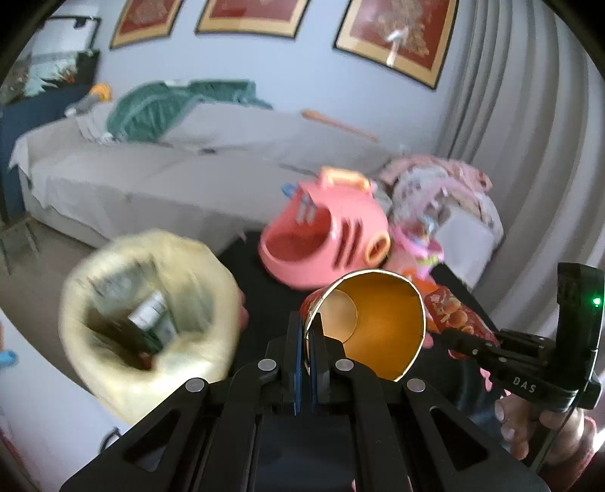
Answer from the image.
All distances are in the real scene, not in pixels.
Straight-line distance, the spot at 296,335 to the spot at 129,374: 18 cm.
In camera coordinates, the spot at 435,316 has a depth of 20 cm.
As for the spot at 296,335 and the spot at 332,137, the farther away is the spot at 332,137.
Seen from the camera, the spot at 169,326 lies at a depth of 31 cm.
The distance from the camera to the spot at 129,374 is 15 cm.
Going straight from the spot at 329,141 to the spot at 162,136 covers 95 cm.
